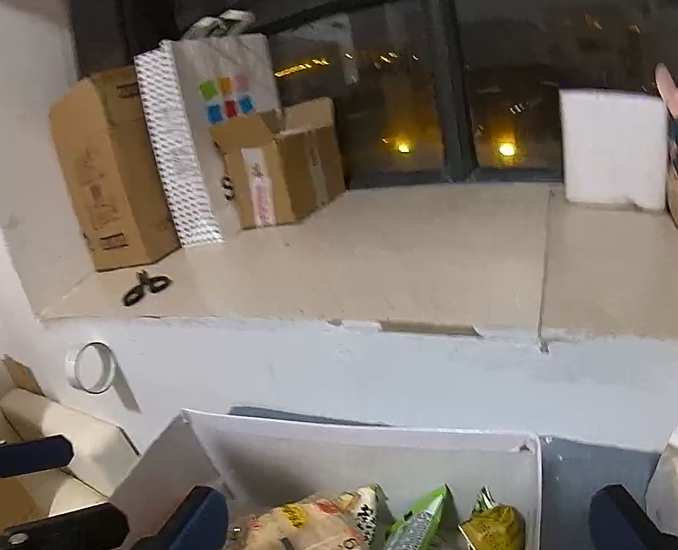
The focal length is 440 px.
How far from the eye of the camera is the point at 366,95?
86.9cm

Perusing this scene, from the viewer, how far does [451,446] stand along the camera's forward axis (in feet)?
0.839

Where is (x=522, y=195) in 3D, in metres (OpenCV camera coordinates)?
(0.300, -0.144, 0.680)

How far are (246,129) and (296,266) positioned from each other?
0.305 metres

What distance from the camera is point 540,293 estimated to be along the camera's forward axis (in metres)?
0.374

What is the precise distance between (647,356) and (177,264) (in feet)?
2.292

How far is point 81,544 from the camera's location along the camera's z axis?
11.8 centimetres

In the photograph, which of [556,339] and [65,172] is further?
[65,172]

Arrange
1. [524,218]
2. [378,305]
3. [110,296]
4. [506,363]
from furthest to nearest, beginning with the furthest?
[110,296], [524,218], [378,305], [506,363]

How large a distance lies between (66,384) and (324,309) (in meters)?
0.740

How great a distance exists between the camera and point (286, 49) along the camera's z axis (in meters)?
0.890

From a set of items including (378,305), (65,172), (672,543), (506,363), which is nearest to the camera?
(672,543)

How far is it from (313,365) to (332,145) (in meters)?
0.564

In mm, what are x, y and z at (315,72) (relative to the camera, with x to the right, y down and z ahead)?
(-65, -451, 892)

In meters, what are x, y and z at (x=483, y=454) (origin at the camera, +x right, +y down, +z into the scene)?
(0.091, 0.113, 0.248)

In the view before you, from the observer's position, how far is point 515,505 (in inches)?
9.88

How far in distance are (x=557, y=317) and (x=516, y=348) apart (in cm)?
4.5

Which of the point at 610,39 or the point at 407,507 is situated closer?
the point at 407,507

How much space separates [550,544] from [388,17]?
903mm

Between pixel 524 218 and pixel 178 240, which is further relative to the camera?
pixel 178 240

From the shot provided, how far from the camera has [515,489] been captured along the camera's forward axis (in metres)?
0.249

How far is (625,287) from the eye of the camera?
13.98 inches

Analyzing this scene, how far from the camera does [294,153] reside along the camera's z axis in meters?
0.759
